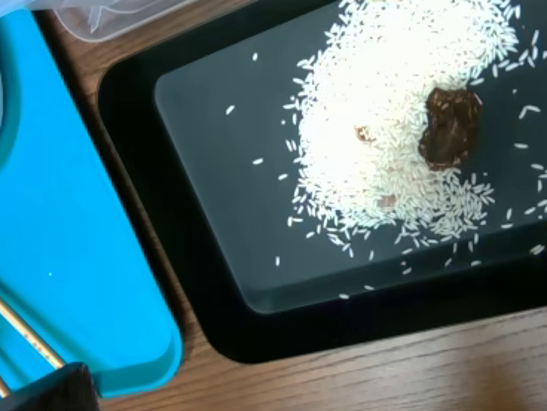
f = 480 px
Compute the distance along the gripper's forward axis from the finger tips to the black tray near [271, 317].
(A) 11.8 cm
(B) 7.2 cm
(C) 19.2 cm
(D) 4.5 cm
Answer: C
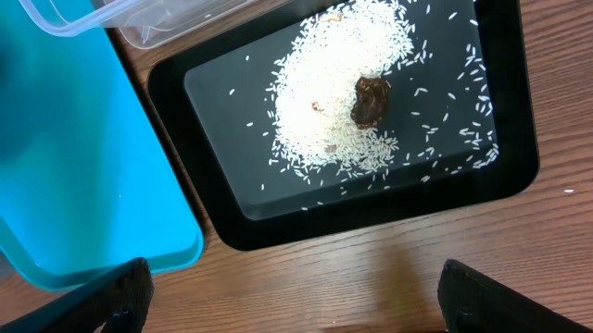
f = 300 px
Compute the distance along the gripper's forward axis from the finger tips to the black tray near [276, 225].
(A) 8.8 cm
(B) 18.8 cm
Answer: B
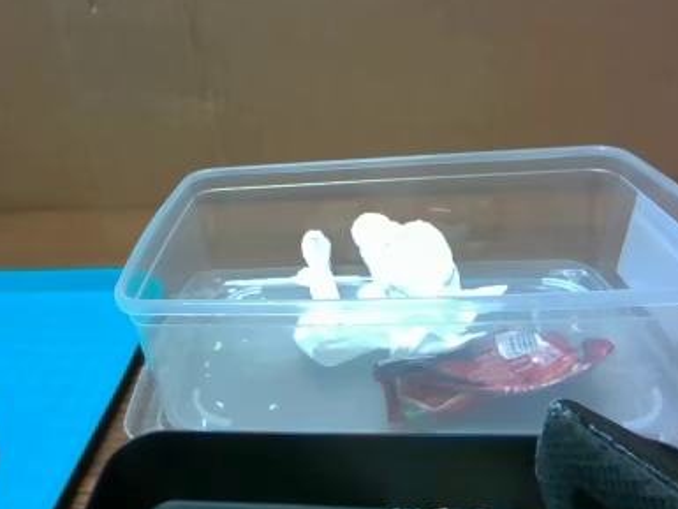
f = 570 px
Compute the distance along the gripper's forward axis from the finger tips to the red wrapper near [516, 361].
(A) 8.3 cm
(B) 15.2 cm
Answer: B
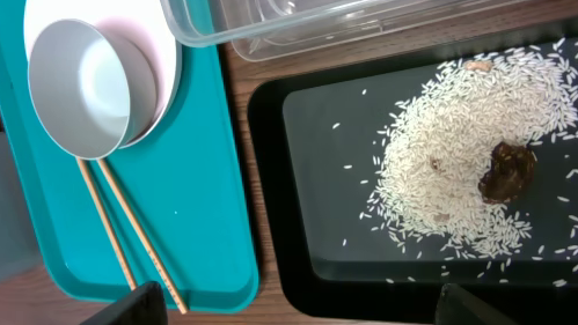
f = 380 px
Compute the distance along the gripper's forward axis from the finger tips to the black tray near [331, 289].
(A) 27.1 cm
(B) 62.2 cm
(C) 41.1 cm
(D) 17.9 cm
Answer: D
